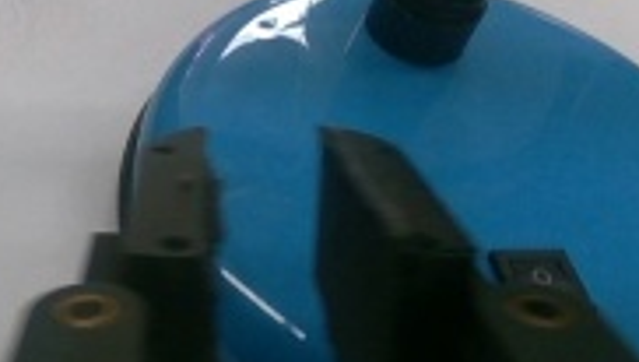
- farther target (the spot at pixel 54,307, the spot at pixel 258,107): The spot at pixel 258,107.
- the spot at pixel 595,342 distance from viewpoint: 7.3 centimeters.
- distance from camera to the spot at pixel 303,251: 13.9 centimeters.
- 3D distance between the spot at pixel 5,202 and the spot at pixel 272,159: 5.9 centimeters.
- the spot at pixel 272,159 z distance from camera: 15.1 centimeters.
- the spot at pixel 54,307 to the spot at pixel 258,107 straight line: 9.3 centimeters.
- camera range to the spot at pixel 5,202: 15.7 centimeters.
- spatial distance the spot at pixel 307,33 to the spot at pixel 303,251: 6.2 centimeters.
